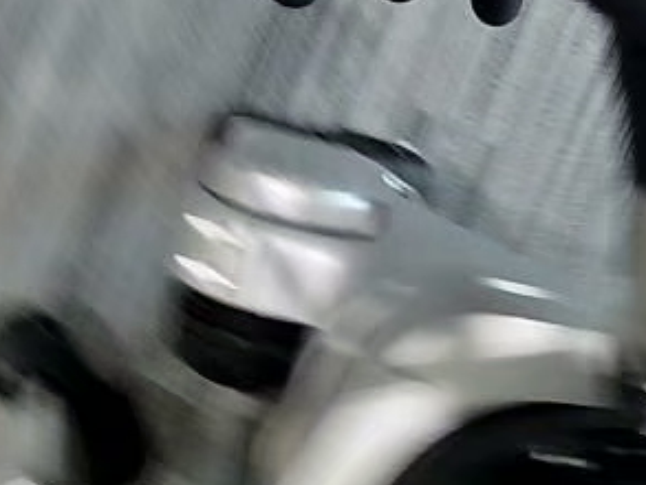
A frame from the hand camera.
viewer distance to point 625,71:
8 centimeters
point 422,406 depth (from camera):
19 centimeters
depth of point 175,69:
59 centimeters
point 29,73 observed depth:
62 centimeters
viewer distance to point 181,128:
59 centimeters
